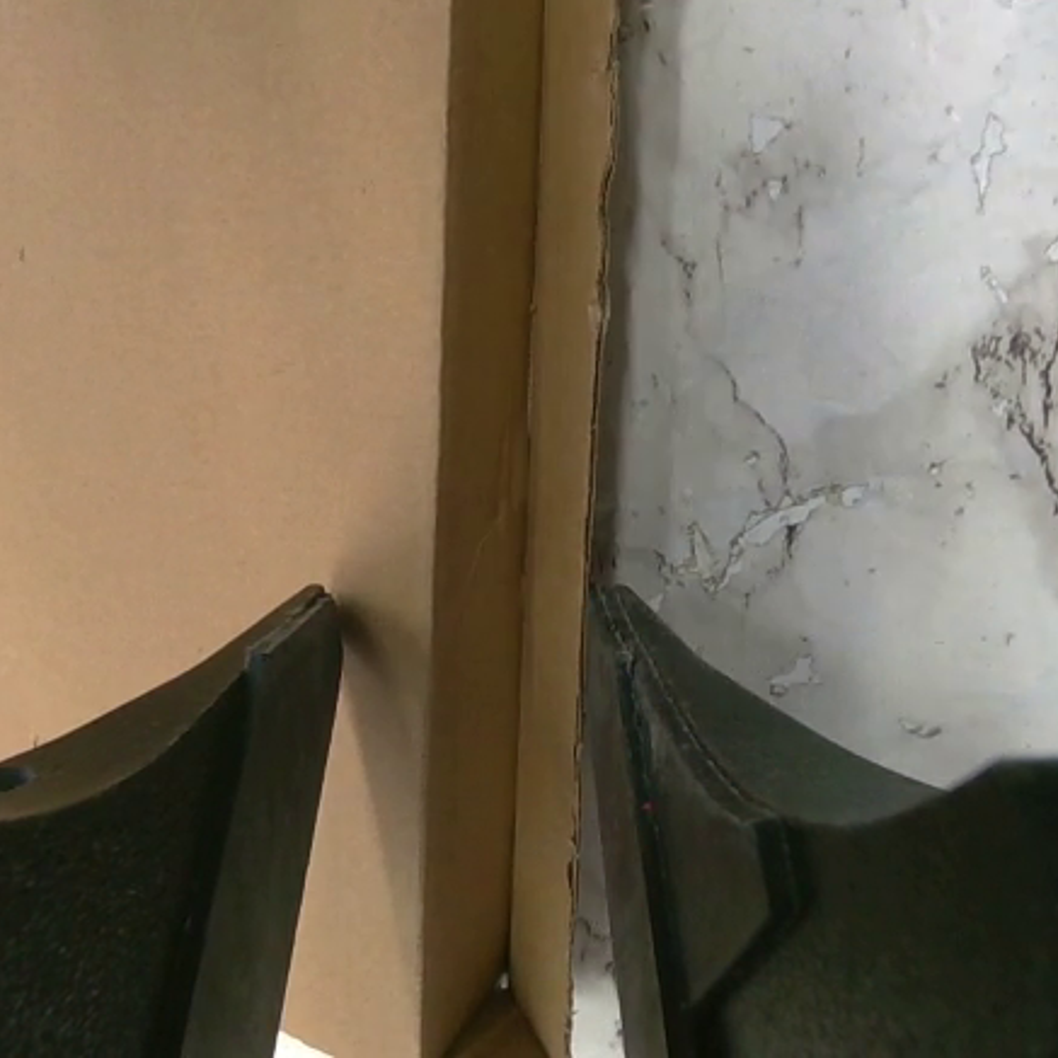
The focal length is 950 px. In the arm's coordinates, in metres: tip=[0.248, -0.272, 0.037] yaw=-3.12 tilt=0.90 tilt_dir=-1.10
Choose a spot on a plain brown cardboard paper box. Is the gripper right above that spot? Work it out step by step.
Plain brown cardboard paper box: pixel (253, 269)
Going straight down, the gripper lands at: (461, 607)
Gap right in the picture ≈ -0.031 m
Gap up in the picture ≈ 0.053 m
Picture right, in the arm's axes = (cos(yaw), sin(yaw)) = (cos(-3.12), sin(-3.12)) = (-1.000, -0.022)
Picture up, in the arm's axes = (-sin(yaw), cos(yaw)) = (0.022, -1.000)
Move = gap right × picture right + gap up × picture up = -0.031 × (-1.000, -0.022) + 0.053 × (0.022, -1.000) = (0.032, -0.052) m
Target = tip + move = (0.248, -0.272) + (0.032, -0.052) = (0.280, -0.324) m
Distance to move = √(0.032² + (-0.052)²) = 0.061 m
Lined up (within 0.02 m)? 0.061 ≥ 0.02, so no
